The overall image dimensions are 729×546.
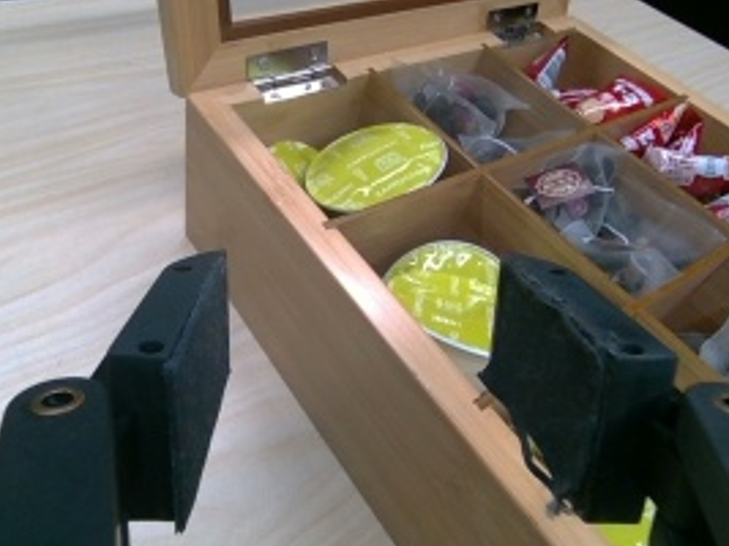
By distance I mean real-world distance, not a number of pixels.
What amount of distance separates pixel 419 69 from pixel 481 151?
0.052 m

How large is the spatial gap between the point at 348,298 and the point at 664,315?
123mm

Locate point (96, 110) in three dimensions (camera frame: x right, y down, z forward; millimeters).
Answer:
(-147, -89, 313)

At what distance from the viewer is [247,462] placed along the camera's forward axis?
205mm

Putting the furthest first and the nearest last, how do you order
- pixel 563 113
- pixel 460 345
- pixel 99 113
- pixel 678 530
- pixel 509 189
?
pixel 99 113
pixel 563 113
pixel 509 189
pixel 460 345
pixel 678 530

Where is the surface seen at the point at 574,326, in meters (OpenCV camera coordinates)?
(0.028, 0.007, 0.082)

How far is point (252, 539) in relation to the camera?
18.9cm

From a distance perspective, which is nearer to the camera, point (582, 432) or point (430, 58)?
point (582, 432)

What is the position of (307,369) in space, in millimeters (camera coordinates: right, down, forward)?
(-21, 34, 208)

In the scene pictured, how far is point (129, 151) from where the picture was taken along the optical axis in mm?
297

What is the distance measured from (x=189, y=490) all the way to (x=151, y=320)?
0.023 m

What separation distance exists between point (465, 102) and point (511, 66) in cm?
4.4

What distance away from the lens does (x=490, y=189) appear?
0.219 metres

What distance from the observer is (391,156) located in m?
0.221

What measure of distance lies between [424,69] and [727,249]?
13.8 centimetres

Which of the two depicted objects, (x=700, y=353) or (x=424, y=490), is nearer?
(x=424, y=490)

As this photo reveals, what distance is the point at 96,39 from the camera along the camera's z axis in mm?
357

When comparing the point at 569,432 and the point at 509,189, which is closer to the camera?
the point at 569,432

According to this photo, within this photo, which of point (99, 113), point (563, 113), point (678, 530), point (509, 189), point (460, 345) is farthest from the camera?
point (99, 113)

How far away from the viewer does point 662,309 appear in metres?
0.213

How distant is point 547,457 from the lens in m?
0.087

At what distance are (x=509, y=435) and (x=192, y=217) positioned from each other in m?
0.165

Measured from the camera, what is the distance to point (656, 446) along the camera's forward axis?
75 mm
